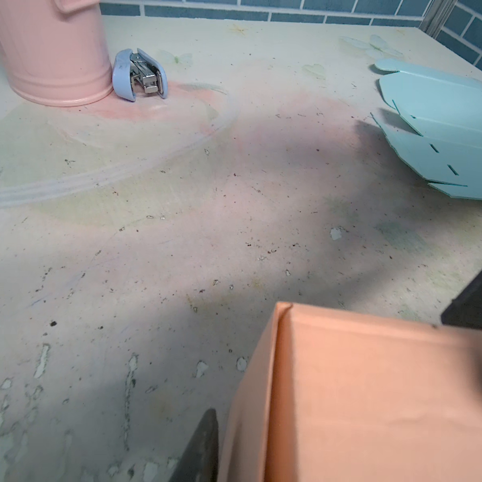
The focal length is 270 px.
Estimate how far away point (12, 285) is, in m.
0.16
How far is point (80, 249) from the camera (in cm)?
18.1
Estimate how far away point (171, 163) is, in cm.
23.9
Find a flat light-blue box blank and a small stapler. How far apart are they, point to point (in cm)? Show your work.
Flat light-blue box blank: pixel (460, 146), depth ≈ 34.8 cm
Small stapler: pixel (139, 75), depth ≈ 26.9 cm
Difference in the image plane ≈ 38.3 cm
Depth difference = 34.8 - 26.9 = 7.9 cm
Total distance = √(difference in the image plane² + depth difference²) = √(38.3² + 7.9²) = 39.1 cm
